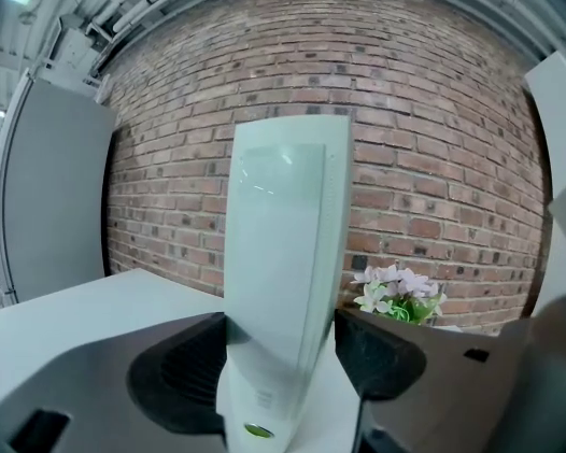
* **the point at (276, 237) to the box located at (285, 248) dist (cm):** 0.6
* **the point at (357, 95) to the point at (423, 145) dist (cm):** 24.0
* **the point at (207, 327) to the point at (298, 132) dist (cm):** 9.9
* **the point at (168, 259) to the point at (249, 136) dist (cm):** 65.8
